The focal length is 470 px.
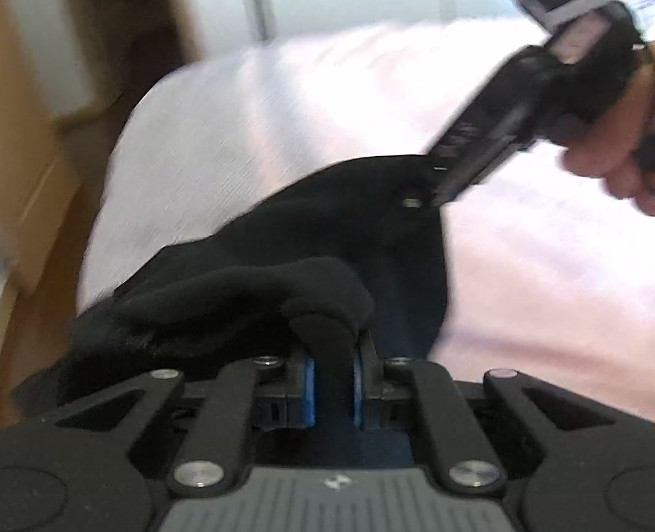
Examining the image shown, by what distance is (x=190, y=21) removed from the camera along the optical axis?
64.41 inches

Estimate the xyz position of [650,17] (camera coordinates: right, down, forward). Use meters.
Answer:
(0.946, -0.708, 0.968)

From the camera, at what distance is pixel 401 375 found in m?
0.10

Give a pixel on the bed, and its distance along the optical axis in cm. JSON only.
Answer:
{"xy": [630, 328], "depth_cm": 34.1}

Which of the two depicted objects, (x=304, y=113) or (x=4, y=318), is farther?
(x=4, y=318)

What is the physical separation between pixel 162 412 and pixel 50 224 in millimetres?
1845

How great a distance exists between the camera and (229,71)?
867 mm

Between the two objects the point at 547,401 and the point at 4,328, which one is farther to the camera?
the point at 4,328

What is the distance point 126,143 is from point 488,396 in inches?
29.86

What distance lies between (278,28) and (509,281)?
1712 millimetres

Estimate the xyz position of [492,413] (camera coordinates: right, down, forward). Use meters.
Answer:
(0.033, 0.030, 0.086)

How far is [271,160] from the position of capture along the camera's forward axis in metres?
0.61

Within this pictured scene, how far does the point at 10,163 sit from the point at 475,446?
1.82 metres

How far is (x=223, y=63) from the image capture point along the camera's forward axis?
3.028 feet

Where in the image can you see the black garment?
(283, 277)

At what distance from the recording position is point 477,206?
0.51 m

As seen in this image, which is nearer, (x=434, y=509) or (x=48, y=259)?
(x=434, y=509)

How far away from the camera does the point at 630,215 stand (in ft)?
1.48

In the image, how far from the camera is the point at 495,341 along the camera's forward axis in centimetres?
37.3
